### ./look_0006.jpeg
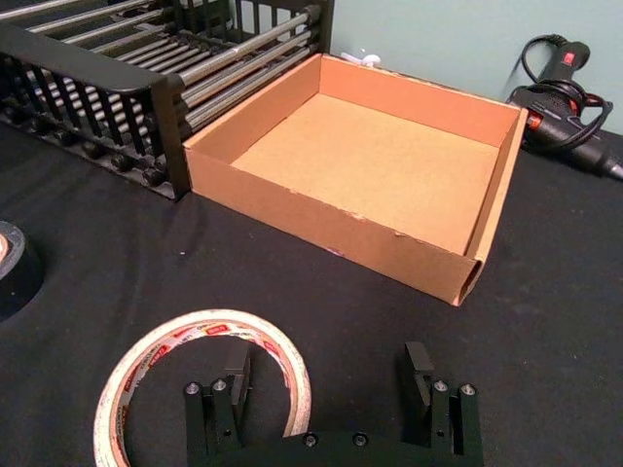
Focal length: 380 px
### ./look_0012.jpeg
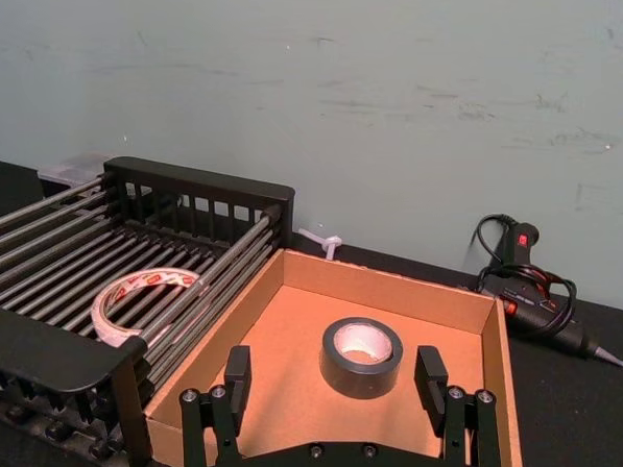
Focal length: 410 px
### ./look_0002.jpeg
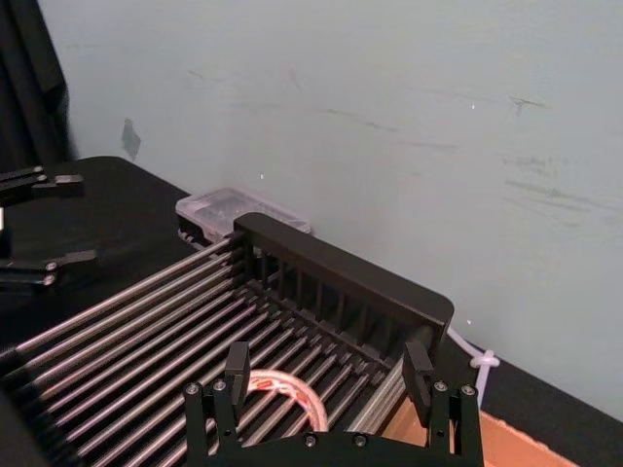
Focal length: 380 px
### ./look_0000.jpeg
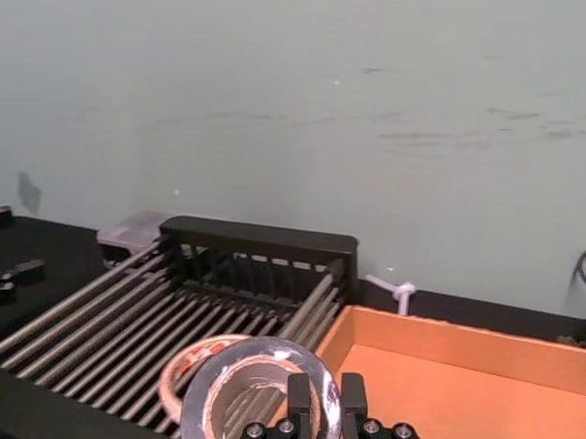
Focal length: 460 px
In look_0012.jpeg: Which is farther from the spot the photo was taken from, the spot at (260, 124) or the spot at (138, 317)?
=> The spot at (260, 124)
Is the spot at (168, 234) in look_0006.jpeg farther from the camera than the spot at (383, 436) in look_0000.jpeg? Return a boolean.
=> True
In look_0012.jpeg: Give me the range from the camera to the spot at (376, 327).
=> 12in
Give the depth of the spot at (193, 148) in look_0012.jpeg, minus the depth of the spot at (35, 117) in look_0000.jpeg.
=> -7in
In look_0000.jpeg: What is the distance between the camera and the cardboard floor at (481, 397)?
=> 13in
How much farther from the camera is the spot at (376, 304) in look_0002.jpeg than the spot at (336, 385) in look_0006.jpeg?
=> 4in
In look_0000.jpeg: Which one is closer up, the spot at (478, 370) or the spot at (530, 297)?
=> The spot at (478, 370)
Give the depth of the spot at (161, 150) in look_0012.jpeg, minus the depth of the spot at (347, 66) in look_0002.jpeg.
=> 7in
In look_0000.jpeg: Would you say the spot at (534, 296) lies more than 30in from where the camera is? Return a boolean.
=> False
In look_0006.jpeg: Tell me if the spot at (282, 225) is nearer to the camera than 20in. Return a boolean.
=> True
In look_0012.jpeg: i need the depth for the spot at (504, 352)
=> 11in
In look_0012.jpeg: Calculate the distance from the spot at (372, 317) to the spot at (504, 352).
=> 5in
